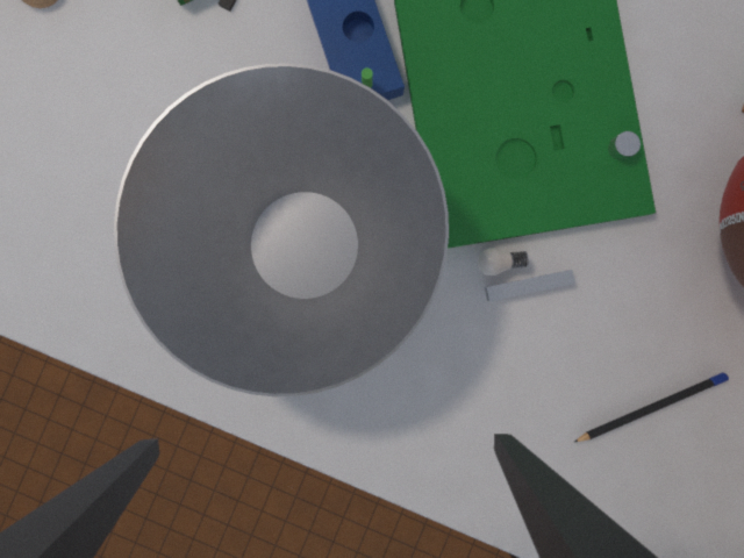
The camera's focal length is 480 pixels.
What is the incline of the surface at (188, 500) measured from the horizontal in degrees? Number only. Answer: 0
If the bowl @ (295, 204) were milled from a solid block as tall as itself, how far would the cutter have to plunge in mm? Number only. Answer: 104
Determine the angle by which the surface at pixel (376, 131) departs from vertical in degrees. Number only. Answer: 28
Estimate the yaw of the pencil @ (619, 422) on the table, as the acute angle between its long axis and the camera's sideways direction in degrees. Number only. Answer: 23
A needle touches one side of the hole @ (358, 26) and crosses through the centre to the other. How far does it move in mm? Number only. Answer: 26
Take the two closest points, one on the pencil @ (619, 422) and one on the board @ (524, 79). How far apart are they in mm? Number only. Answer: 145
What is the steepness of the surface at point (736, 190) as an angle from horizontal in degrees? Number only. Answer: 82
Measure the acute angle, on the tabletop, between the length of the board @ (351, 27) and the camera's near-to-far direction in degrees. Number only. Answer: 22
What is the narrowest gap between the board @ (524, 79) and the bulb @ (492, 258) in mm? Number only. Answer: 6
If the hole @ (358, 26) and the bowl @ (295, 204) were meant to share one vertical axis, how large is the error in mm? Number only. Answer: 186
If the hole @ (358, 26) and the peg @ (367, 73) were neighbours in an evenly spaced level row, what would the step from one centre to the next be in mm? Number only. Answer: 49
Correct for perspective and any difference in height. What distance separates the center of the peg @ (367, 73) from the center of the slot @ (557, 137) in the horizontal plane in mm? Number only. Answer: 165
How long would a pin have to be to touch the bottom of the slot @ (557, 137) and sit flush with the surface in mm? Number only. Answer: 5
